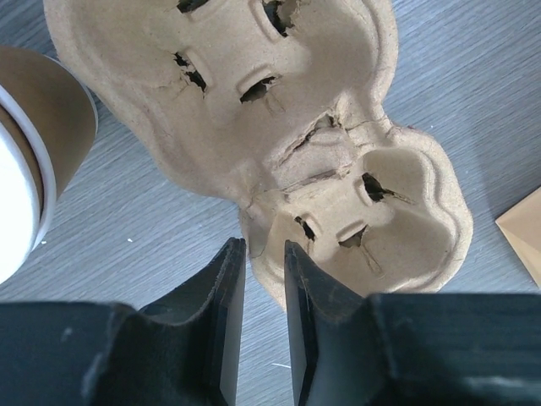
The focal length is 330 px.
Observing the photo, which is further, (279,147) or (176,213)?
(176,213)

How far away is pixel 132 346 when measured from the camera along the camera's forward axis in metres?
0.037

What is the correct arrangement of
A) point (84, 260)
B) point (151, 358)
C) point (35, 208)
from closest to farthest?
1. point (151, 358)
2. point (35, 208)
3. point (84, 260)

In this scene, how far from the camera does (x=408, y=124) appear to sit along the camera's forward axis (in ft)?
0.714

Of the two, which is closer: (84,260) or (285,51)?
(285,51)

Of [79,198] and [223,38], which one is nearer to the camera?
[223,38]

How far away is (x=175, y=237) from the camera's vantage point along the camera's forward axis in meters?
0.234

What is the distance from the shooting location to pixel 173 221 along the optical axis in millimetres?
228

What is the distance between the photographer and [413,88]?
20.7cm

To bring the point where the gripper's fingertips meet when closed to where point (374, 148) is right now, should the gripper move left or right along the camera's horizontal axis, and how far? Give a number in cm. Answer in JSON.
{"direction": "right", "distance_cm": 4.8}

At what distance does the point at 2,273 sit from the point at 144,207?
0.112 m

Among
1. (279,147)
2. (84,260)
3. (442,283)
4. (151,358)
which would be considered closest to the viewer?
(151,358)

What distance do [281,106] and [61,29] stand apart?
3.19 inches

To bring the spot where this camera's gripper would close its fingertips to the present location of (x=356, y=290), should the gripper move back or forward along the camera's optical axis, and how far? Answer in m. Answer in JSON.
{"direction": "forward", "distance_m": 0.046}

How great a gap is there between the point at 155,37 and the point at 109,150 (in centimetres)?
9.6

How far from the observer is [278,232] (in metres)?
0.160

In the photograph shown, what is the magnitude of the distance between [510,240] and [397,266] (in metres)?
0.138

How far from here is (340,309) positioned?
0.072 m

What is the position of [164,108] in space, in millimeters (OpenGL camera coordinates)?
(-38, 34, -119)

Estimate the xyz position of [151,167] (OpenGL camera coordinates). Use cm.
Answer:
(-7.5, 2.3, -20.9)

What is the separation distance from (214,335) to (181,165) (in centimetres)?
7.1

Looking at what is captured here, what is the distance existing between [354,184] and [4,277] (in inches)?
6.40

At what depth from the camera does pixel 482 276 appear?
0.959ft

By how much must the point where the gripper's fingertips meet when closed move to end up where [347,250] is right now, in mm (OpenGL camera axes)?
(50, -10, -57)

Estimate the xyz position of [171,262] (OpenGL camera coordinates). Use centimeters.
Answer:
(-7.4, -4.2, -24.3)

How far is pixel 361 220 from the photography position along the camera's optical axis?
198 millimetres

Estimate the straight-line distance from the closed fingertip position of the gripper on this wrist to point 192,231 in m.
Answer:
0.099
